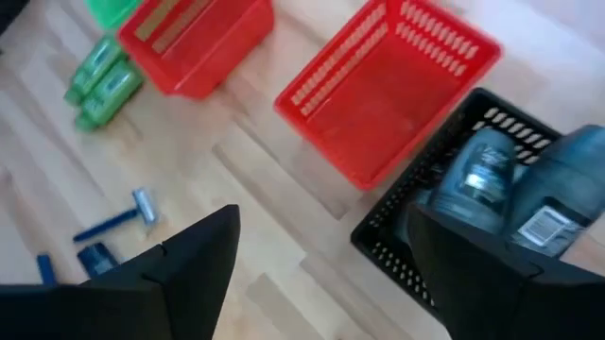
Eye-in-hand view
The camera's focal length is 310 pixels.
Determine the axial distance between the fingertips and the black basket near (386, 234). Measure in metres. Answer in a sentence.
Measured along the approach axis, the fingertips are short of the black basket near (386, 234) by 0.135 m.
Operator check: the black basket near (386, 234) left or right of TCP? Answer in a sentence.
In this image, the black basket near (386, 234) sits on the gripper's right.
